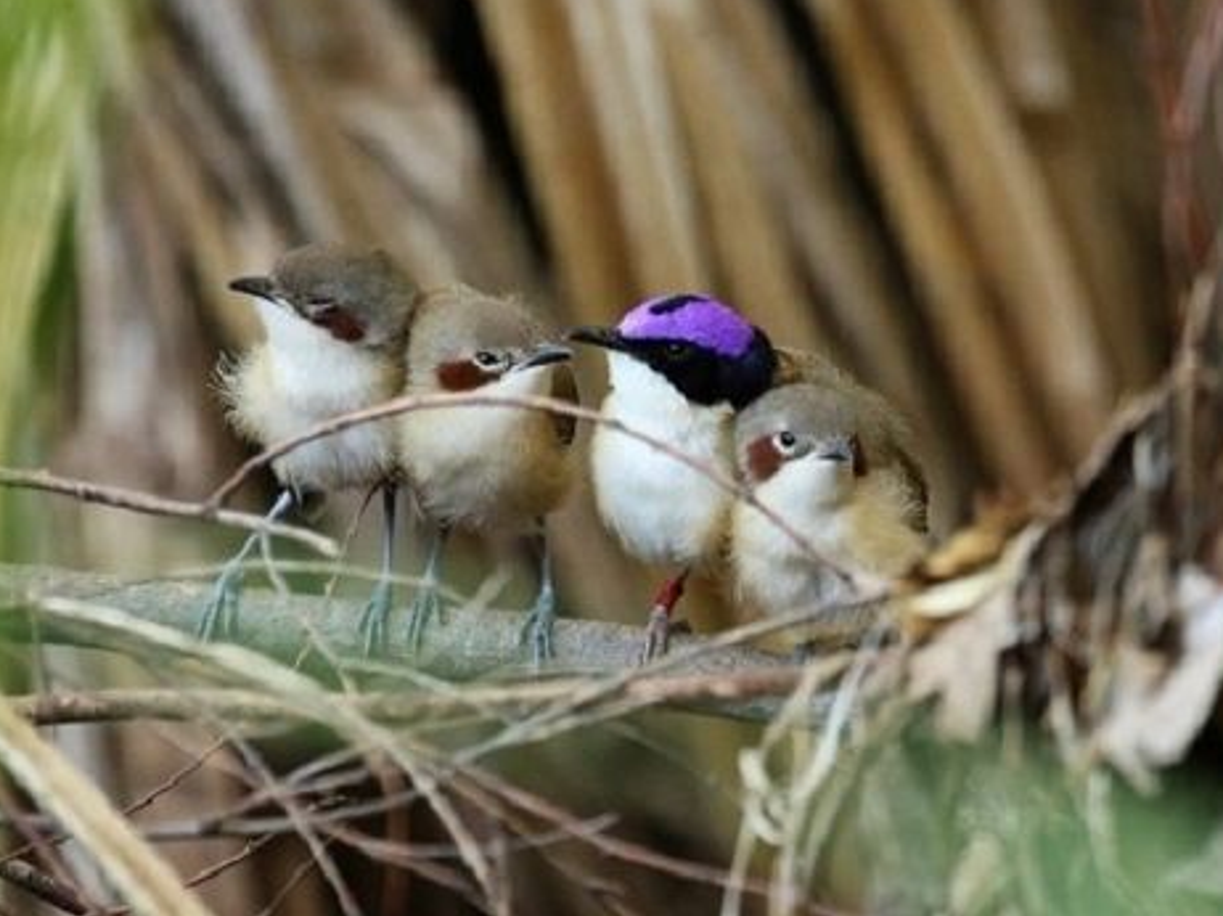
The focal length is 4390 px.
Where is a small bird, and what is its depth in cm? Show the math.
Position in the image: (316, 387)
Opposite edges: (226, 636), (342, 244)
Apparent size = √((342 - 226)² + (636 - 244)²) = 409 px
Actual size ≈ 6.7 cm
Depth = focal length × actual size / apparent size = 4390 × 6.7 / 409 = 71.9 cm
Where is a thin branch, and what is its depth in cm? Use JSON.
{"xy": [329, 618], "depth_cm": 67.6}
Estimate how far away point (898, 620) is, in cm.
61.8
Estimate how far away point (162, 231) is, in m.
0.87
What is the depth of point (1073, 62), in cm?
88.8
